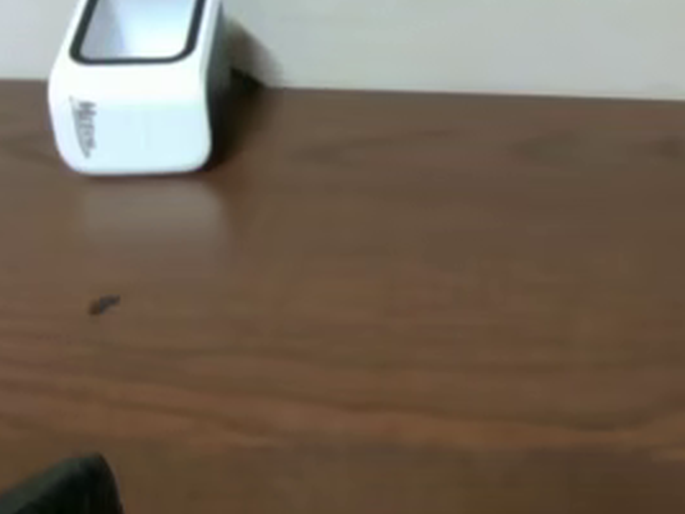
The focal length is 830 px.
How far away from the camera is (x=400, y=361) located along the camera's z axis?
1.202 feet

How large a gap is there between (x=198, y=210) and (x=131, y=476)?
0.626ft

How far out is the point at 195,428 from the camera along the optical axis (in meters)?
0.349

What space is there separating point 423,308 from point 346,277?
4.6cm

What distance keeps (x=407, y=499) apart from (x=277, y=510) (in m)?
0.046

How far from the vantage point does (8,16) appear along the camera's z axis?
64.5 centimetres

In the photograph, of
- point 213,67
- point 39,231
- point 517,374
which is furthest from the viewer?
point 213,67

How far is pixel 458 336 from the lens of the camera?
377 millimetres

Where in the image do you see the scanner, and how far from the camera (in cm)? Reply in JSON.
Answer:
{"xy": [139, 75], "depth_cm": 49.8}

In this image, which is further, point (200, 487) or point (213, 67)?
point (213, 67)

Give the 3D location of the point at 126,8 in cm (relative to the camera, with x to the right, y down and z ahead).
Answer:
(-12.9, -15.3, 54.3)

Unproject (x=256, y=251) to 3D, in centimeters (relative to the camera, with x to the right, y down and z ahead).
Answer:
(-4.2, -0.3, 44.9)

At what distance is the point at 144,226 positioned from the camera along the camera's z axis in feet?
1.576

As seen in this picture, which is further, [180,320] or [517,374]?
[180,320]

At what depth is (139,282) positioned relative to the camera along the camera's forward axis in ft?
1.430

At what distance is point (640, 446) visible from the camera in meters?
0.311

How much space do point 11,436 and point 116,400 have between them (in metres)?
0.038

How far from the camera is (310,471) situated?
0.322 meters
